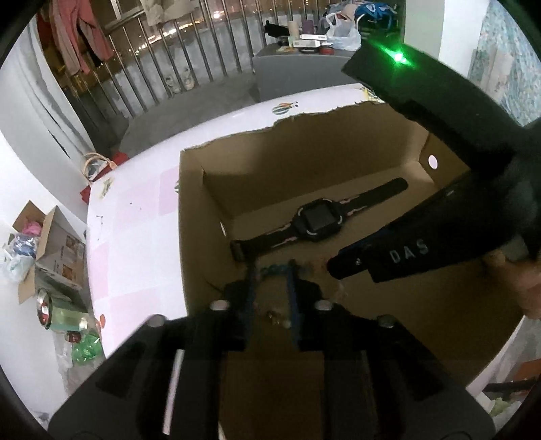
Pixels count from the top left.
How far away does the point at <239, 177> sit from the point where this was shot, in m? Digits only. 0.198
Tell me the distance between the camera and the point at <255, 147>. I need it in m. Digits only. 0.175
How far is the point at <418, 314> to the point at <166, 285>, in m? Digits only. 0.287
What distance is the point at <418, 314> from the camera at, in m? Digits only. 0.158
